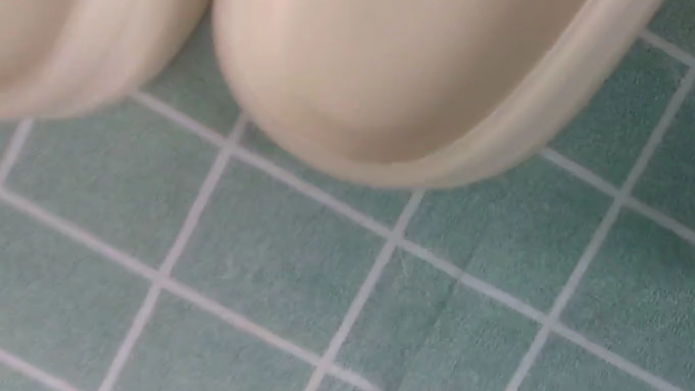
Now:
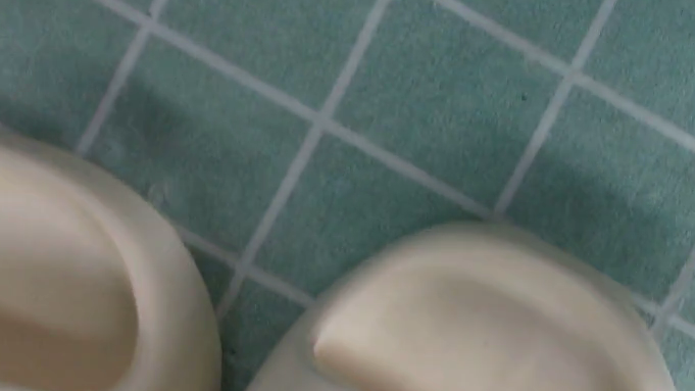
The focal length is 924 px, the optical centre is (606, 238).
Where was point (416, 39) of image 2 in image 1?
out of view
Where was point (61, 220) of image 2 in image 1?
out of view
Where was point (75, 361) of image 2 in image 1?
out of view
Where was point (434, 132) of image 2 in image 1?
out of view
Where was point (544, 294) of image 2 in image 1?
out of view
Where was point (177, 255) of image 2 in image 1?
out of view
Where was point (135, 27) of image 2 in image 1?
out of view
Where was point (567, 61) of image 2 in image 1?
out of view
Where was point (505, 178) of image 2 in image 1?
out of view
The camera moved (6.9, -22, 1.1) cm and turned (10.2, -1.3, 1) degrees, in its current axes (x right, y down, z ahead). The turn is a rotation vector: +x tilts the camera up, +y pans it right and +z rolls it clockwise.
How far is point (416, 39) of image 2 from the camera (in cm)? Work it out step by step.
Match in image 1: out of view, so can't triangulate
Depth by eye ~ 22.0 cm
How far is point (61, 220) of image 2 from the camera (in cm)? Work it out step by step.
Match in image 1: out of view, so can't triangulate
Depth by eye ~ 21.0 cm
